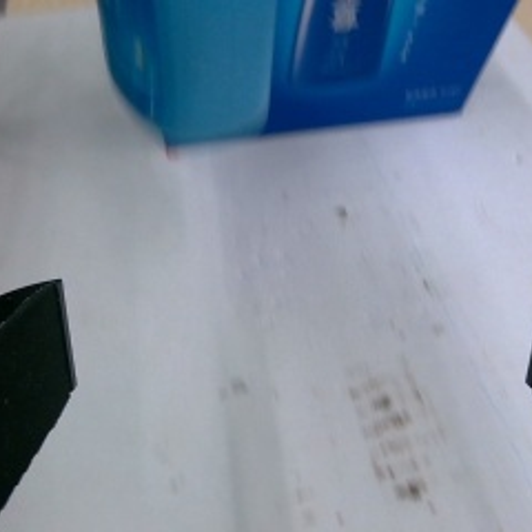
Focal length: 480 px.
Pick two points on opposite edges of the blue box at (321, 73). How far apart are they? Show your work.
True size ≈ 27.9 cm
Endpoints: (111, 73), (479, 73)
Size in the image = 479 - 111 = 368 px
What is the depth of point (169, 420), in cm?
26.0
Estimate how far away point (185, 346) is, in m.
0.283
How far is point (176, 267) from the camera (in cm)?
31.2
